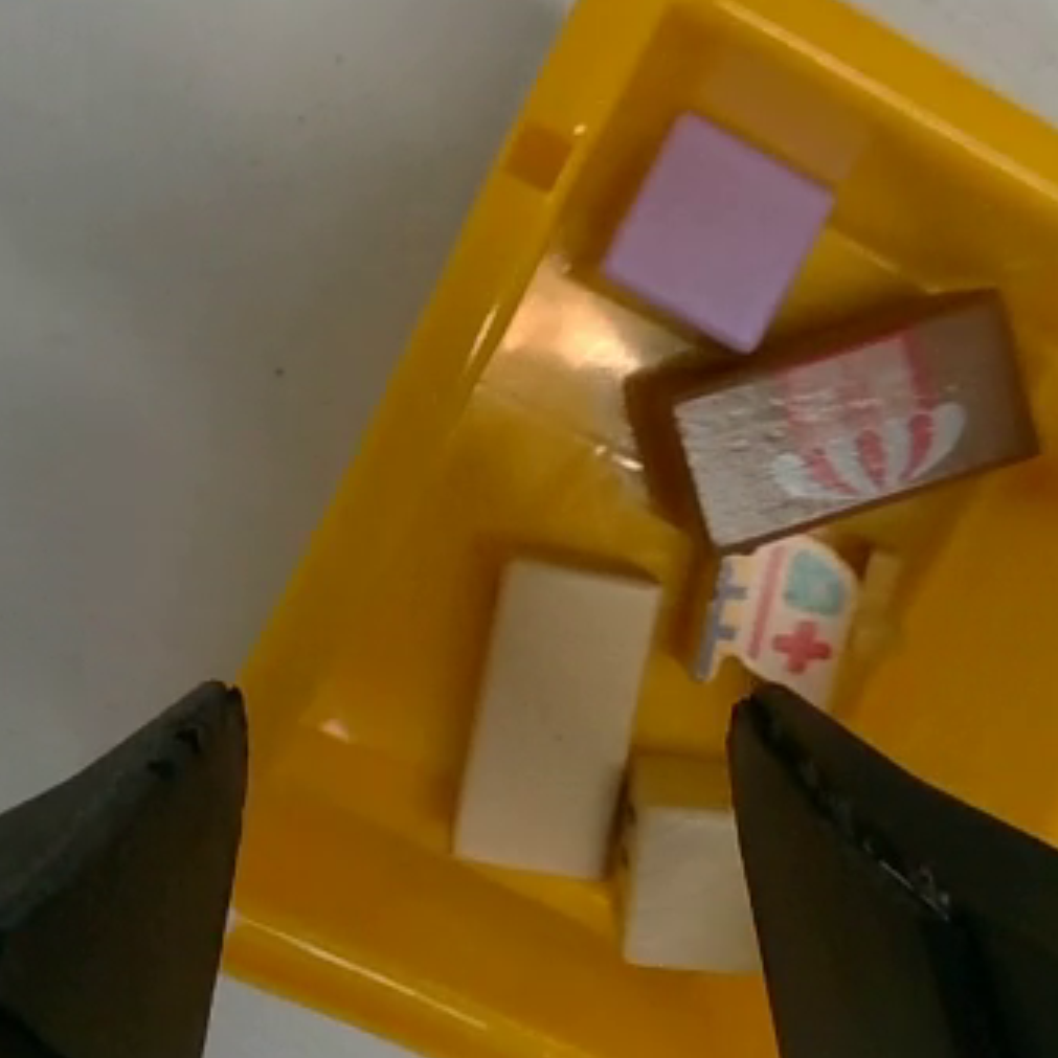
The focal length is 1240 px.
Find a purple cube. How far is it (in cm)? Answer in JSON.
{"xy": [714, 240], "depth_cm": 20.1}
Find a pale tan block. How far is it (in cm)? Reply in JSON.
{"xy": [685, 899], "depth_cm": 21.9}
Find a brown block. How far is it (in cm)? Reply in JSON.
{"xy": [880, 409], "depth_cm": 20.5}
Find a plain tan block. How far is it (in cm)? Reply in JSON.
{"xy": [572, 629], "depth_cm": 22.7}
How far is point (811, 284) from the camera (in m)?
0.227
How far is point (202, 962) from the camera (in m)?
0.124
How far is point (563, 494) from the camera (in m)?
0.234
